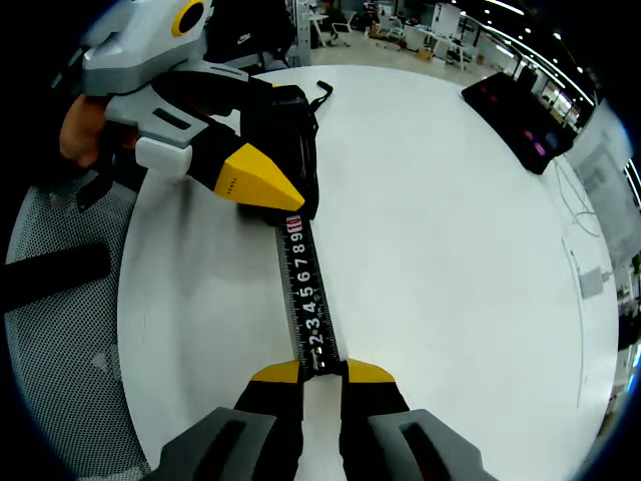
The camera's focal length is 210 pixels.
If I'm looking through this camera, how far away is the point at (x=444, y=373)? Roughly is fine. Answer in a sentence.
The distance between the camera and the point at (x=444, y=373) comes out to 12 centimetres.

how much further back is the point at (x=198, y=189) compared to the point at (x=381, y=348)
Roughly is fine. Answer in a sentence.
The distance from the camera to the point at (x=198, y=189) exceeds that to the point at (x=381, y=348) by 5 centimetres.

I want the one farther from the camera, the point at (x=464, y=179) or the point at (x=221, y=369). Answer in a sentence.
Of the pair the point at (x=464, y=179) and the point at (x=221, y=369), the one farther out is the point at (x=464, y=179).

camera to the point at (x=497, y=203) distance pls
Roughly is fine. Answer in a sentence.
From the lens, the point at (x=497, y=203) is about 17 centimetres away.

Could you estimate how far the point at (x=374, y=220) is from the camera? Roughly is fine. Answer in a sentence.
From where the picture was taken, the point at (x=374, y=220) is about 16 centimetres away.

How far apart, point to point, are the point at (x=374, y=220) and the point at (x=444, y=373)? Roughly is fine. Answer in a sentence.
In the real scene, the point at (x=374, y=220) and the point at (x=444, y=373) are separated by 13 centimetres, point to point.

